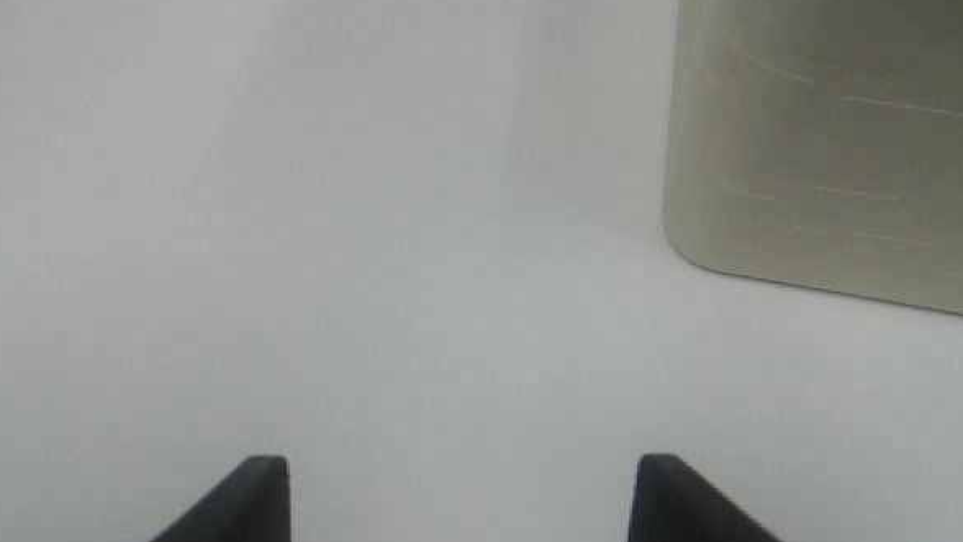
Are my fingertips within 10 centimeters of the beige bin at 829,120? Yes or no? no
